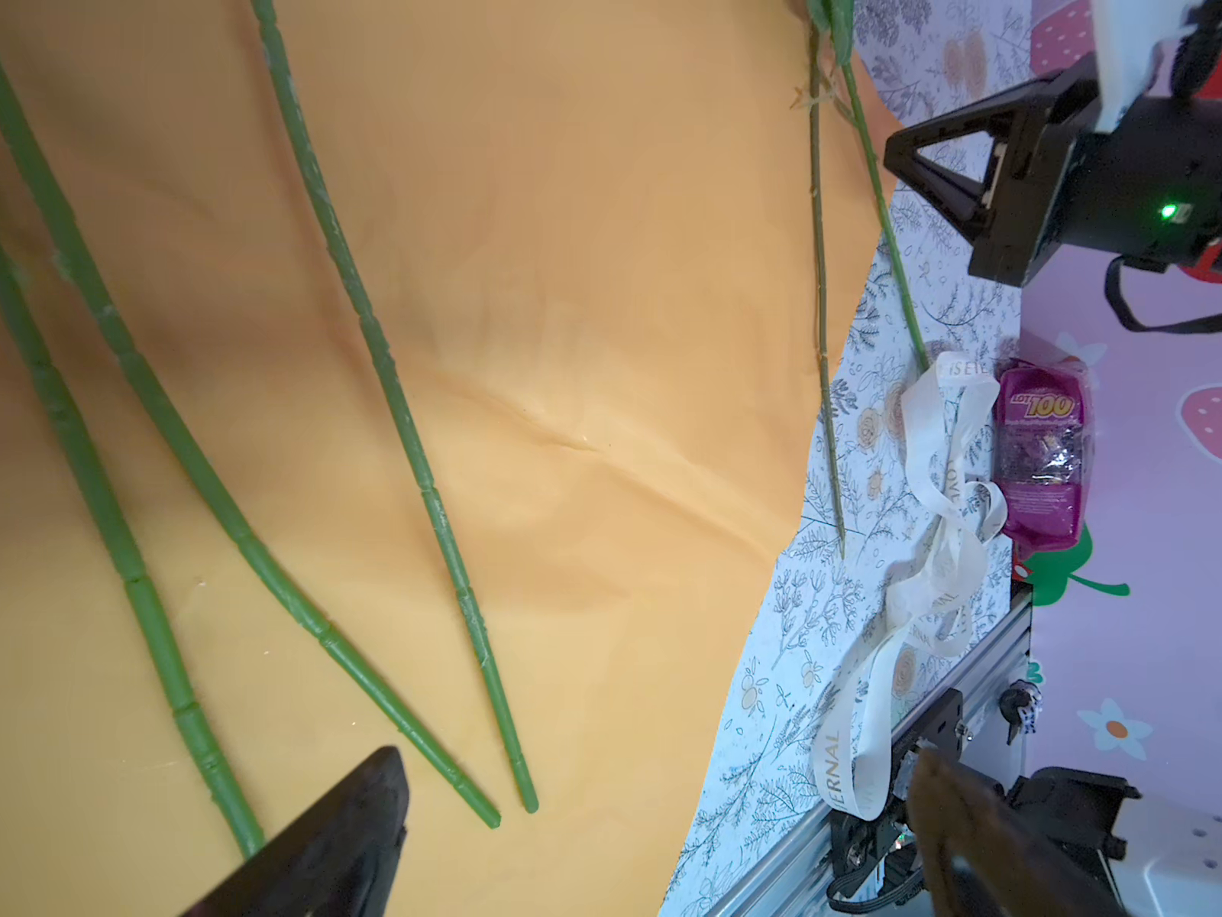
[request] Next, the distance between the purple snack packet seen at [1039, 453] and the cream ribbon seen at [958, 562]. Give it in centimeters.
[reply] 13 cm
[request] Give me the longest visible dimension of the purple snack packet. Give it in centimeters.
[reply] 16 cm
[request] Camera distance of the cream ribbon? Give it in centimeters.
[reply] 42 cm
